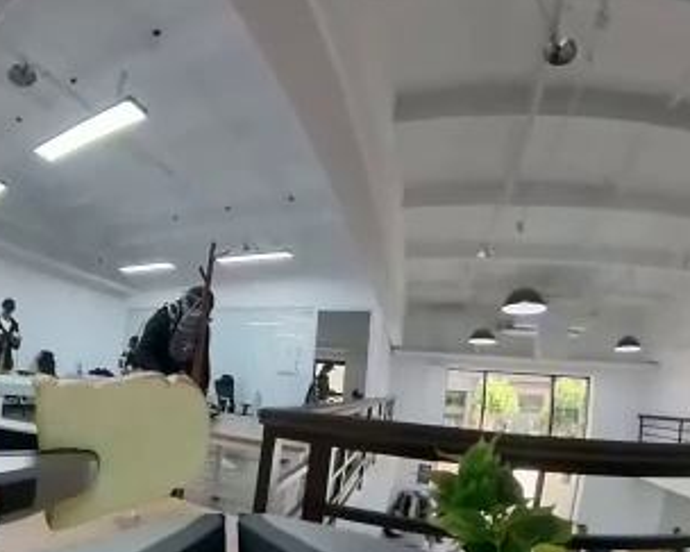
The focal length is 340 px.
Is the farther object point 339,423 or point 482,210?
point 482,210

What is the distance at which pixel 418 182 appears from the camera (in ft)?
15.627

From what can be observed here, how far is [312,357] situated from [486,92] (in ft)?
14.854

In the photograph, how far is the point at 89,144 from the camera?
136.68 inches

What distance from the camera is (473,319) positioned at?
7279 mm

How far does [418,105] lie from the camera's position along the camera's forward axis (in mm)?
3504

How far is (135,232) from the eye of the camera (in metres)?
5.951

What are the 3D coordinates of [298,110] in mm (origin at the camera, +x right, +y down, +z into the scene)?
(-157, -675, 1384)

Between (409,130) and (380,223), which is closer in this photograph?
(380,223)

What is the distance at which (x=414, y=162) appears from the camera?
4351mm

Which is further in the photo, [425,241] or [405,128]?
[425,241]

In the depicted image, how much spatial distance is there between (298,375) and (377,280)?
2.976 meters

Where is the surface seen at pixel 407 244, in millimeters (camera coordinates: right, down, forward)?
(1104, -565, 6430)

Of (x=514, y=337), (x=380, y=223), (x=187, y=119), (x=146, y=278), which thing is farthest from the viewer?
(x=514, y=337)

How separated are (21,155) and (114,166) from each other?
135.4 centimetres

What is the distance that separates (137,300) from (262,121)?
4.711 metres

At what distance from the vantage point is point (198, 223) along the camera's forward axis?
578.5 centimetres

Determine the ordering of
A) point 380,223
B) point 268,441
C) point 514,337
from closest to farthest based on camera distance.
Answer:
point 268,441
point 380,223
point 514,337

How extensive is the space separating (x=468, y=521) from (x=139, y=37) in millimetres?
3535

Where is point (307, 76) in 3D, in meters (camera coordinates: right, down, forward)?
(-0.099, -0.730, 1.227)

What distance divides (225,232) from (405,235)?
10.324 feet

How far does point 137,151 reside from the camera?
3774 millimetres

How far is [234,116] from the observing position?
3.472m
